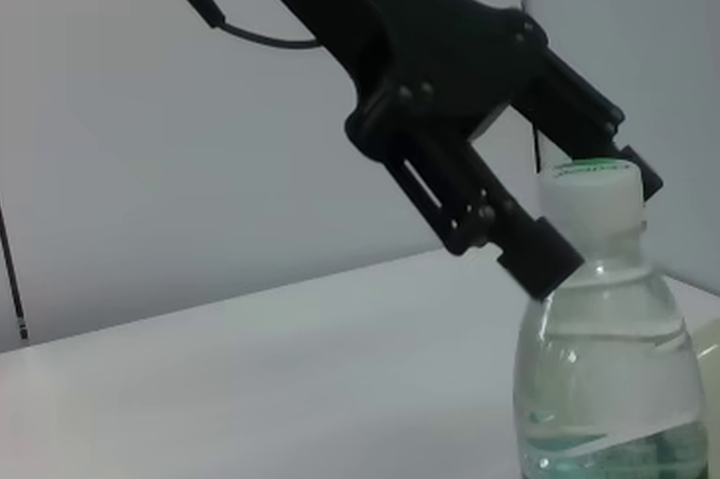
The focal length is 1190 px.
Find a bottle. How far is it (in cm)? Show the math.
Pixel: (608, 389)
Opposite edges: (515, 411), (702, 400)
Span in pixels = sqrt((702 - 515)^2 + (411 - 400)^2) = 187 px
True span ≈ 5.7 cm
Depth = focal length * true span / span in pixels = 1190 * 5.7 / 187 = 36.3 cm
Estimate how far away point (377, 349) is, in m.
0.740
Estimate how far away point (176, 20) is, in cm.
84.9
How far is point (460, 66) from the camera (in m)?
0.365
